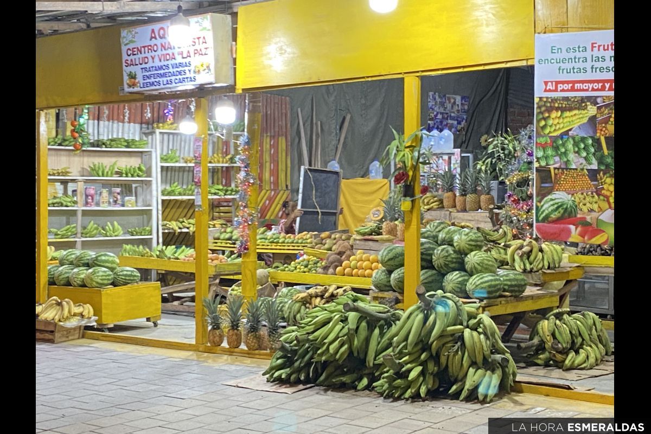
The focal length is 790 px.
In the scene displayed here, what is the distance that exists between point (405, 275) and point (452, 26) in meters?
2.31

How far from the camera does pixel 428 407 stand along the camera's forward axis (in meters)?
6.32

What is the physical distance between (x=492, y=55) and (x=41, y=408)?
15.8 feet

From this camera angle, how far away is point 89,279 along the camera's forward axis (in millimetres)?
9984

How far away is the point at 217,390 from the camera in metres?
7.10

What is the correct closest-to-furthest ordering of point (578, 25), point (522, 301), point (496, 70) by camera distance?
point (578, 25), point (522, 301), point (496, 70)

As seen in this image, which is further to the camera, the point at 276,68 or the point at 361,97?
the point at 361,97

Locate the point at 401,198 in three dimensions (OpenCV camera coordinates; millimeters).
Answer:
(713, -170, 7352)

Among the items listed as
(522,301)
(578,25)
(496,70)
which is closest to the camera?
(578,25)

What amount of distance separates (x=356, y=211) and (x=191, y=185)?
133 inches

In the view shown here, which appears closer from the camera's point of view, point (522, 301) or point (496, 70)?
point (522, 301)

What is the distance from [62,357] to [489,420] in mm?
5152

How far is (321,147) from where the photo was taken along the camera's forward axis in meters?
17.6

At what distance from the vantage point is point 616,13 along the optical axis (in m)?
1.74

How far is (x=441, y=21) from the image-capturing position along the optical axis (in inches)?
273

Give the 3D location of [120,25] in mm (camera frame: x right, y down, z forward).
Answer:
(-2461, -2299, 9414)

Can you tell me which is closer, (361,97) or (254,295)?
(254,295)

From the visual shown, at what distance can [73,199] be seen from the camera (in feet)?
44.1

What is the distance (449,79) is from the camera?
17297 millimetres

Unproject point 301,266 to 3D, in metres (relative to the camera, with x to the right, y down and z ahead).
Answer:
(-0.33, 0.69, 10.93)

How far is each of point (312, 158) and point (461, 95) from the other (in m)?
3.58

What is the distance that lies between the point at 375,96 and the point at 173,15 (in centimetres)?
816

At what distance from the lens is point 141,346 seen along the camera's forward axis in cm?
940
